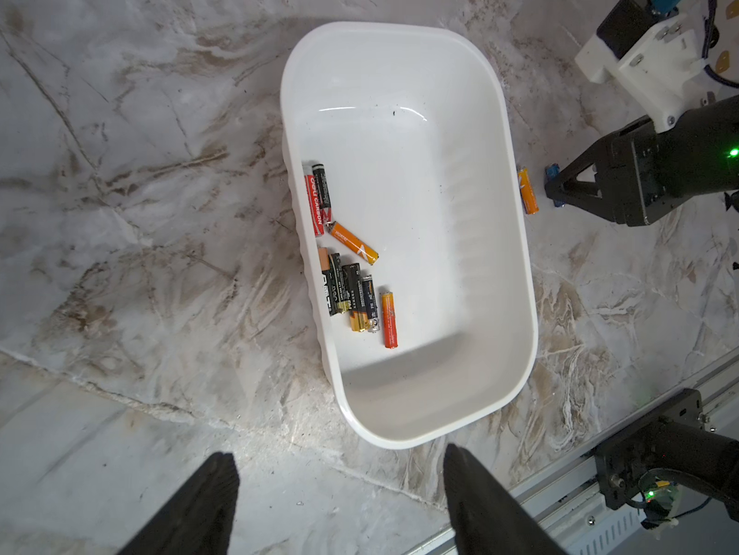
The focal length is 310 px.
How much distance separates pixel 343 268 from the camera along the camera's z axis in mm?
243

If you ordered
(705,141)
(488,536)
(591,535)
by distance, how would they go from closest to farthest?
(488,536) → (705,141) → (591,535)

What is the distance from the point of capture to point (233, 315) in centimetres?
21.3

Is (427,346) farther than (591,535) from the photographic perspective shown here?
No

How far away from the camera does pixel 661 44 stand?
0.238m

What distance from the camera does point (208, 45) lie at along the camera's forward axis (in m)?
0.215

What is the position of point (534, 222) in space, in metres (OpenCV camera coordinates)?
(0.170, -0.053, 0.347)

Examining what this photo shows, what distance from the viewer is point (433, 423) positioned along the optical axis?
0.715 ft

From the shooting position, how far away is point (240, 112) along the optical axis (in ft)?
0.729

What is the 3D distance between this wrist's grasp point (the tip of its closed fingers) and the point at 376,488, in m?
0.197

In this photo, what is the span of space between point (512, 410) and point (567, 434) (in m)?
0.087

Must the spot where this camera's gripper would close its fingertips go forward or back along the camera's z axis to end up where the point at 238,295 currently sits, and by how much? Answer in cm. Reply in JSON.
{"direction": "forward", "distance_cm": 12.3}

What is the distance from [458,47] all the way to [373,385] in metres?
0.237

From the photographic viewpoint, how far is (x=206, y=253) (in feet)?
0.681

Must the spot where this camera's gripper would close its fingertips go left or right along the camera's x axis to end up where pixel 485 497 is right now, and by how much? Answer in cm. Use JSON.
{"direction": "right", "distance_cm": 3.5}

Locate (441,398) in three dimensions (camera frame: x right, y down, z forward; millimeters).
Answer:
(57, 93, 257)

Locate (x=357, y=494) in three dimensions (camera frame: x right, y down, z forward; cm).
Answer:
(-1.1, 16.5, 24.8)

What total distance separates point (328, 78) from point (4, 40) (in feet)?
0.618

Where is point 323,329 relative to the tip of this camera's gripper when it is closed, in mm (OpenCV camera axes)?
(-18, -26, 81)

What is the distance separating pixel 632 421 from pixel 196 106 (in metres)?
0.555

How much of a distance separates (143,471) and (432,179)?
30.2cm

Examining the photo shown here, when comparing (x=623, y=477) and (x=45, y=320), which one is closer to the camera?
(x=45, y=320)

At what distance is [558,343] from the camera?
356mm

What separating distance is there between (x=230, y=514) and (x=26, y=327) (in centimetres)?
18.2

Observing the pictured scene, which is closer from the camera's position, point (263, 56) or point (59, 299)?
point (59, 299)

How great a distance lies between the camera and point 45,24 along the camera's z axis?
0.175 meters

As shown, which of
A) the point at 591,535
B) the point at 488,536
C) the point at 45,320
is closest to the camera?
the point at 488,536
